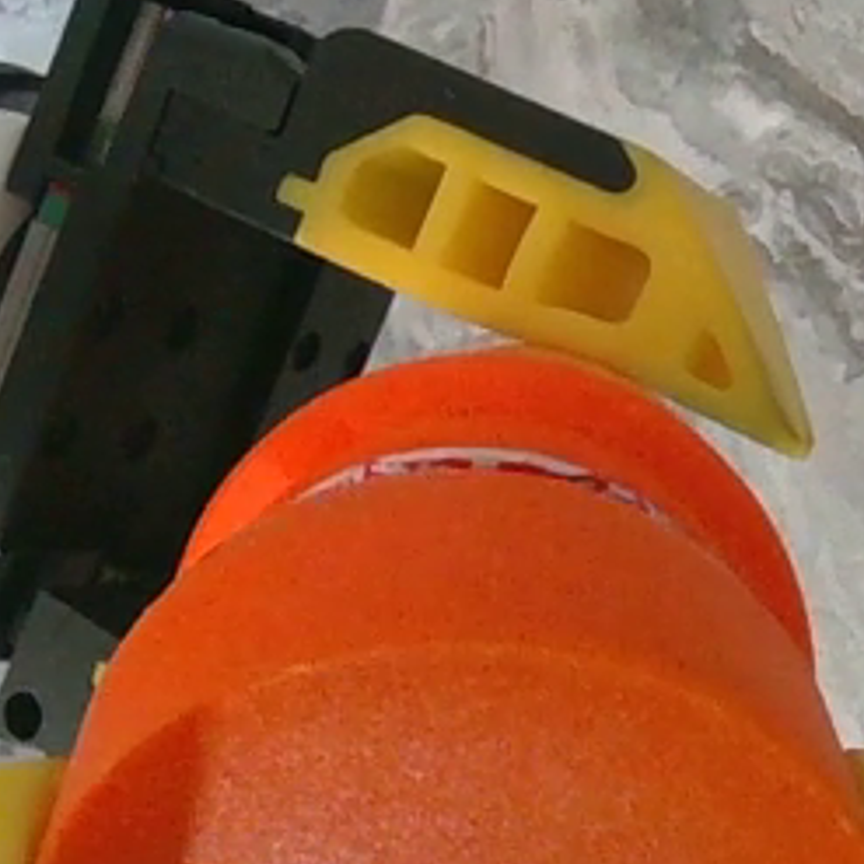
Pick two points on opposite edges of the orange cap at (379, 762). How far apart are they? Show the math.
Real span ≈ 4.3 cm
Opposite edges: (75, 762), (844, 762)
Span in the image = 844 - 75 = 769 px
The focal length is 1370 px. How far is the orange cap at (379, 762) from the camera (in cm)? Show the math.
Distance = focal length · real span / span in the image = 1370 · 4.3 / 769 = 7.7 cm
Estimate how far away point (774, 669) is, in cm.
7.9
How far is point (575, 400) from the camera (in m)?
0.108
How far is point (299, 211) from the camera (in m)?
0.157
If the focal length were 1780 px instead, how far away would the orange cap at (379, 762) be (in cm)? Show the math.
Distance = focal length · real span / span in the image = 1780 · 4.3 / 769 = 10.0 cm
